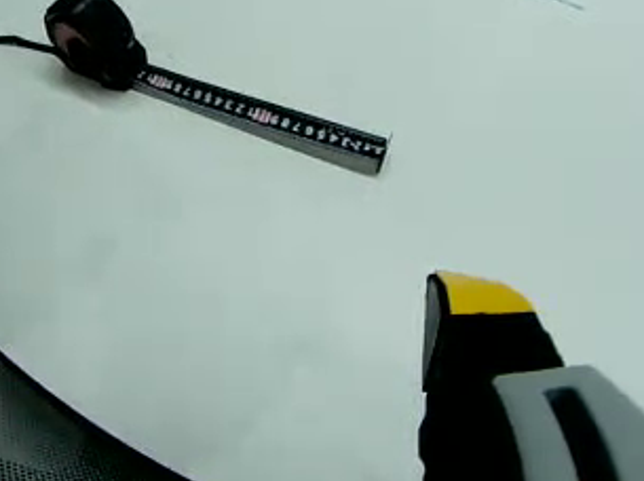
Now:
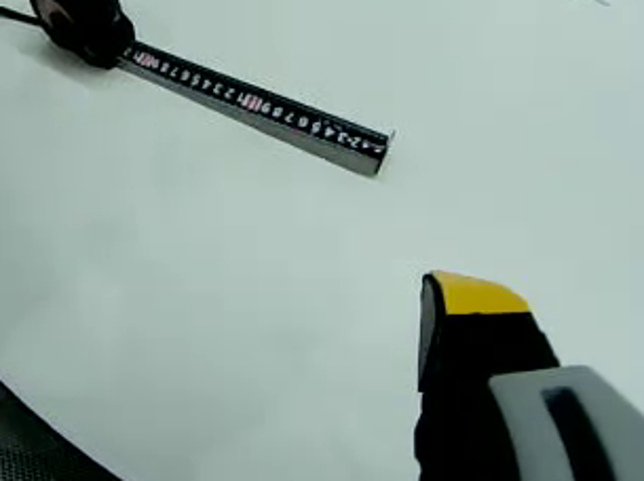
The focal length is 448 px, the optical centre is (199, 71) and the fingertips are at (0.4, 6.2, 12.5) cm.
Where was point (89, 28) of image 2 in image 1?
[106, 53]
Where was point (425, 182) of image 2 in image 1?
[421, 183]
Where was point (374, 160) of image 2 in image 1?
[375, 161]
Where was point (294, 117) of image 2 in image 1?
[301, 126]
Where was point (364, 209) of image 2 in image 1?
[366, 212]
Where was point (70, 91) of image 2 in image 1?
[86, 113]
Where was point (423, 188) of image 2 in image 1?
[420, 189]
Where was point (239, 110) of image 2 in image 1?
[250, 124]
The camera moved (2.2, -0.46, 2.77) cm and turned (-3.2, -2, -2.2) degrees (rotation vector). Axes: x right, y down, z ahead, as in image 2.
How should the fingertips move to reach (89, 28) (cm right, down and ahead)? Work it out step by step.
In image 1: (106, 53)
Lens distortion: small
Corrected for the turn = (106, 53) rotated by (3.2, 2, 2.2) degrees = (123, 25)
Shift in x = 123 − 89 = 34 px
Pixels from centre = 123 − 199 = -76 px
Depth = (focal length × move right − pixels from centre × move ahead) / shift = (448 × 2.2 − (-76) × 2.77) / 34 = (985.6 − (-210.52)) / 34 = 1196.12 / 34 = 35.2 cm
Right of the camera ≈ -8.8 cm
Down from the camera ≈ -3.5 cm
Offset = (right, down, depth) − fingertips = (-8.8, -3.5, 35.2) − (0.4, 6.2, 12.5) = (-9.2, -9.7, 22.7) cm
Would closing now pinch that exact spot? no
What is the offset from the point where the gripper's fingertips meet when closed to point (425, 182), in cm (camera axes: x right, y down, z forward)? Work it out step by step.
In image 1: (421, 183)
Lens distortion: too large to triangulate
Depth ≈ 27.0 cm
Right of the camera ≈ 15.4 cm
Down from the camera ≈ 7.5 cm
Offset = (right, down, depth) − fingertips = (15.4, 7.5, 27.0) − (0.4, 6.2, 12.5) = (15.0, 1.3, 14.5) cm
Would closing now pinch that exact spot? no
